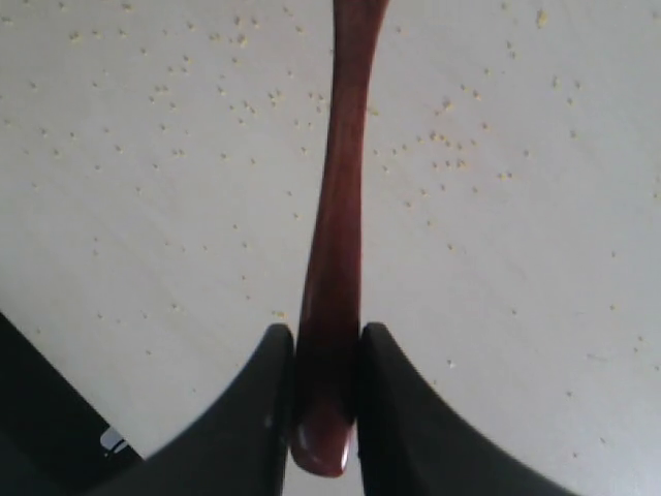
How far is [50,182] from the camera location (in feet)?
0.82

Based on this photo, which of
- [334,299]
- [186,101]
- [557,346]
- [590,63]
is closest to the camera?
[334,299]

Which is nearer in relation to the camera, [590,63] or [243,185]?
[590,63]

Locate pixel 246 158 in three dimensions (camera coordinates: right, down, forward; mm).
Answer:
(-38, -32, 238)

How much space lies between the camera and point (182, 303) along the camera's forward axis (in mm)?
267

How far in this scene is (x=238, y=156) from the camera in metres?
0.24

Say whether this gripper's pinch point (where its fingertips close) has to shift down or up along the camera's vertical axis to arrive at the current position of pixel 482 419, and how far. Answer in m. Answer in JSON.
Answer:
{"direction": "down", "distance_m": 0.070}

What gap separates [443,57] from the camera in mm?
215

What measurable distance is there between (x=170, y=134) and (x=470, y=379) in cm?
19.3

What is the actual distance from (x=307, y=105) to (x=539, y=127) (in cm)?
10.1

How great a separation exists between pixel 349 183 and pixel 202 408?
0.22 metres

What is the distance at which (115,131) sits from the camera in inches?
9.44

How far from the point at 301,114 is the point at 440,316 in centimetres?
12.0

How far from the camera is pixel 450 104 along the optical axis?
0.725 feet

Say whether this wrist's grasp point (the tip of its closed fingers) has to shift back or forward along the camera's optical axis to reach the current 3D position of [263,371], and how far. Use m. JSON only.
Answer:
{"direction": "back", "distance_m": 0.028}

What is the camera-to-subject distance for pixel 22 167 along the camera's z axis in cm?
25.0

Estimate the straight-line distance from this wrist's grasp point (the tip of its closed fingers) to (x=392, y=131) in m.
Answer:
0.13

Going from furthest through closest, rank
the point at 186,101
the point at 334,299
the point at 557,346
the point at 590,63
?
1. the point at 557,346
2. the point at 186,101
3. the point at 590,63
4. the point at 334,299

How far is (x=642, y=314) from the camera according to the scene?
244 mm

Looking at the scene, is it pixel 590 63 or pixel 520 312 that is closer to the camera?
pixel 590 63

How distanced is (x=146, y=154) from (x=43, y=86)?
0.177 feet

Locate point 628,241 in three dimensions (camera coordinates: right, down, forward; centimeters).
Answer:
(13.6, 0.7, 23.3)

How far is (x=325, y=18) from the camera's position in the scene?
21.4cm

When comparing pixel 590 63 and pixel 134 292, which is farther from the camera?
pixel 134 292

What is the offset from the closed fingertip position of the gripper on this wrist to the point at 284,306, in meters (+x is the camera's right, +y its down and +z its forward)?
(-0.022, 0.009, 0.141)

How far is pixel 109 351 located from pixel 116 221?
0.08 m

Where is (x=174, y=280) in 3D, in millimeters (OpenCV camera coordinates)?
(-80, 28, 263)
